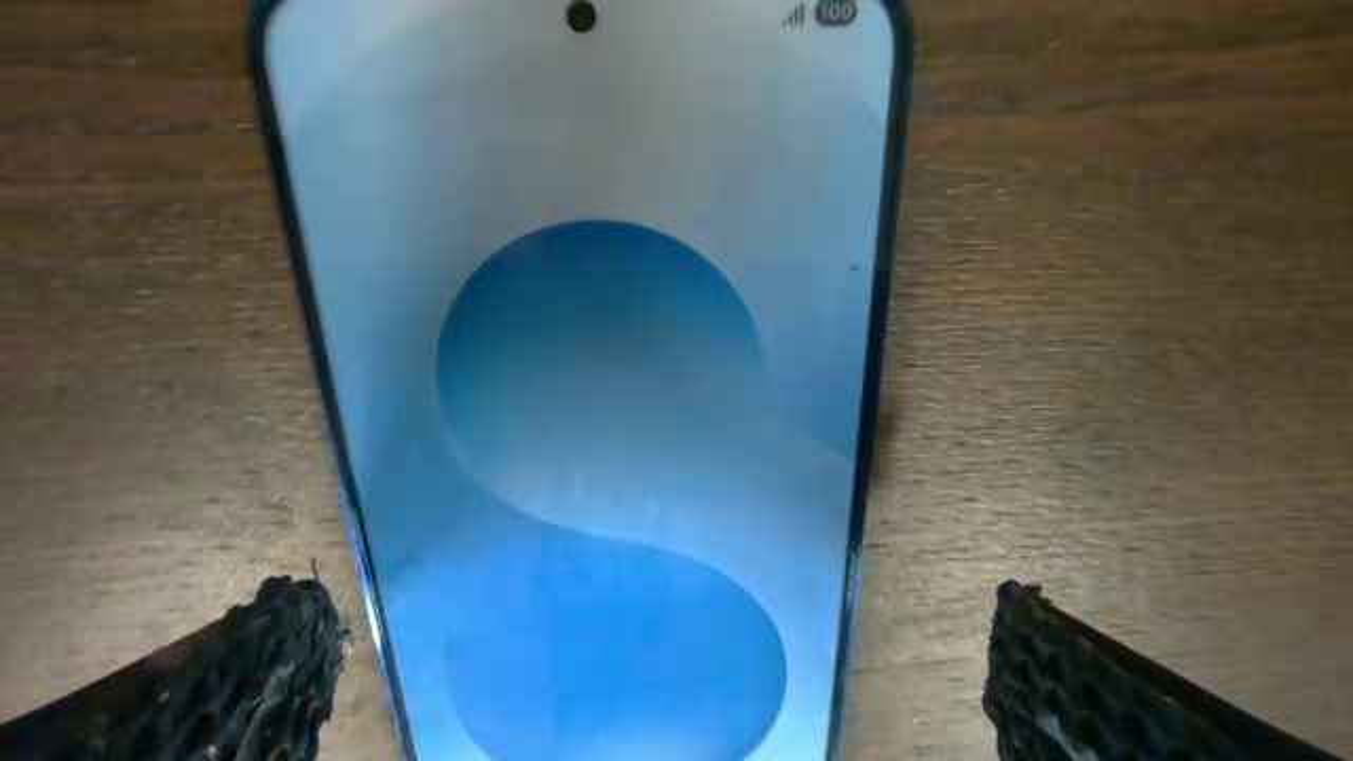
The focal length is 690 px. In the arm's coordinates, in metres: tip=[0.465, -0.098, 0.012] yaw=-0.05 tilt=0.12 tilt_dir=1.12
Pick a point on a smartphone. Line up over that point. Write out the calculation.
Smartphone: pixel (588, 176)
Where the gripper would land: (668, 580)
Offset right in the picture ≈ -0.010 m
Offset up in the picture ≈ 0.059 m
Picture right, in the arm's axes = (cos(yaw), sin(yaw)) = (cos(-0.05), sin(-0.05)) = (0.999, -0.050)
Picture up, in the arm's axes = (-sin(yaw), cos(yaw)) = (0.050, 0.999)
Move = offset right * picture right + offset up * picture up = -0.010 * (0.999, -0.050) + 0.059 * (0.050, 0.999) = (-0.007, 0.059) m
New position = tip + move = (0.465, -0.098) + (-0.007, 0.059) = (0.458, -0.039) m
Length of the move = sqrt((-0.007)^2 + 0.059^2) = 0.059 m
Lined up before moving (within 0.02 m)? 0.059 >= 0.02, so no
